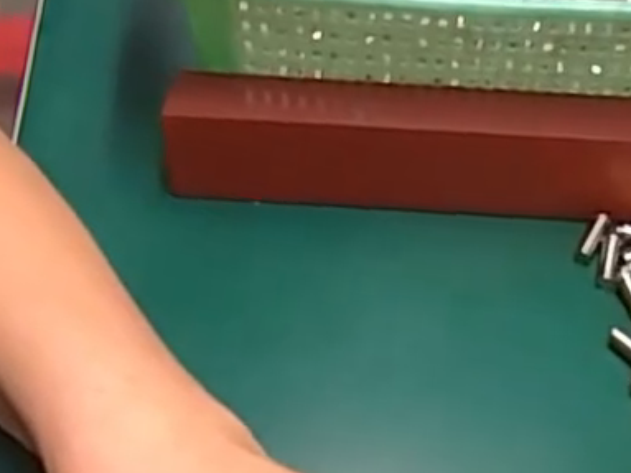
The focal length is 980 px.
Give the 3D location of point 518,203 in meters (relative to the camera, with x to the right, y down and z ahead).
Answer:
(0.073, -0.012, 0.346)

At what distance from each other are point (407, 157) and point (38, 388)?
0.511ft

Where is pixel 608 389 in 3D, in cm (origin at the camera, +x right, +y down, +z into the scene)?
(8.9, 4.6, 29.3)

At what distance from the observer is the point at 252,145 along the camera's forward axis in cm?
33.4

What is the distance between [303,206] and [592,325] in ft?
0.357

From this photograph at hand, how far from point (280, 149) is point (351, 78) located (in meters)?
0.036

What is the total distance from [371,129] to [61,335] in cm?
13.2

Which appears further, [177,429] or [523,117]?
[523,117]

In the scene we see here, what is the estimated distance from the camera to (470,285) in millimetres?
326

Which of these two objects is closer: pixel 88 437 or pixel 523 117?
pixel 88 437

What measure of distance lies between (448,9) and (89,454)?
176 millimetres

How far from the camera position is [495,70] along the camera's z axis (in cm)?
33.8

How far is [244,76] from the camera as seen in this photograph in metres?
0.341

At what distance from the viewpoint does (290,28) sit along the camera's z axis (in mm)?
332

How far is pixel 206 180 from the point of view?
0.349m

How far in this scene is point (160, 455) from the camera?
0.213 meters

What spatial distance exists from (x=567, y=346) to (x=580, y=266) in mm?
36

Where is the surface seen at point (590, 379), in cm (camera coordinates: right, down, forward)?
(8.4, 4.4, 29.6)

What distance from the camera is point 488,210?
0.349m

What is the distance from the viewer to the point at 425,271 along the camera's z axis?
332mm
